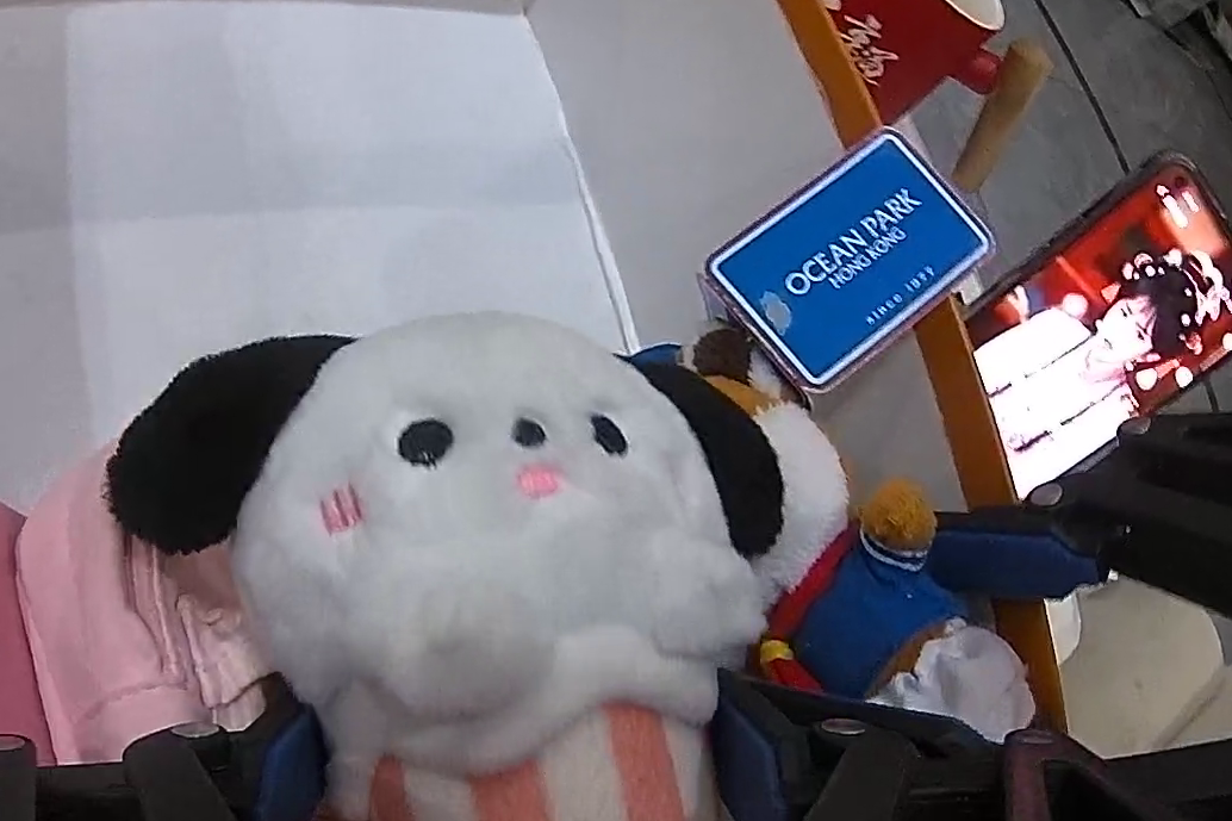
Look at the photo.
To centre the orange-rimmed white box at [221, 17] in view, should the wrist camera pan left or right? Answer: left
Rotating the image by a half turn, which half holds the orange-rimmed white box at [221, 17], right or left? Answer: right
